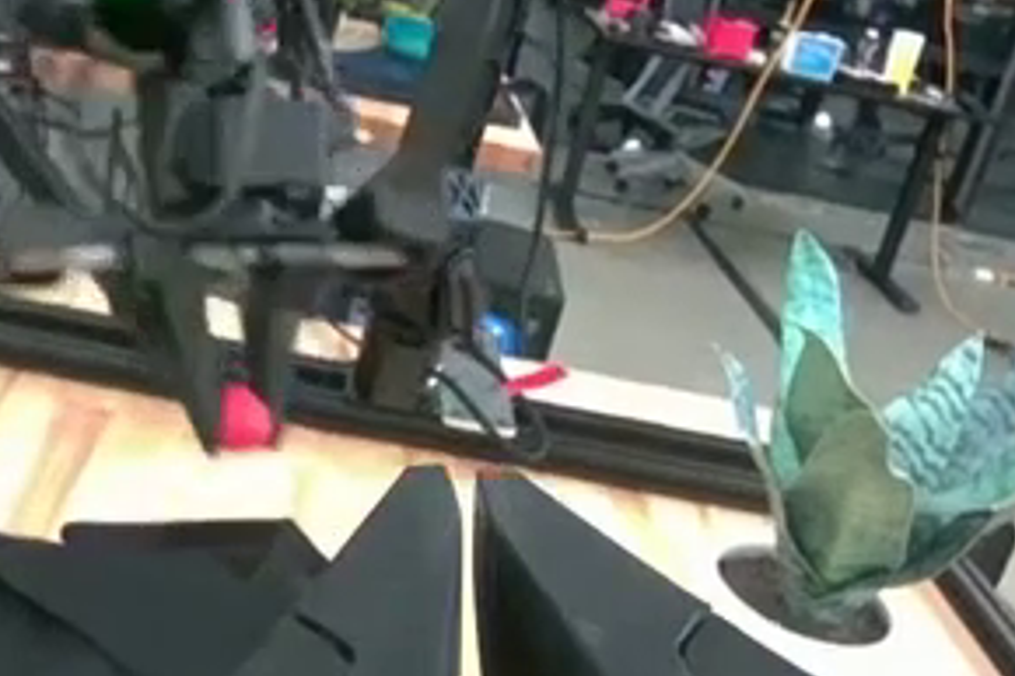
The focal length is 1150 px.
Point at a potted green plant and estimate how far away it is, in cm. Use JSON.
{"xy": [890, 478], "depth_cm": 43.6}
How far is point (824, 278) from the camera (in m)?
0.57
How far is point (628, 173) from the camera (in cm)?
467.0
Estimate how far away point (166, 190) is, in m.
0.44
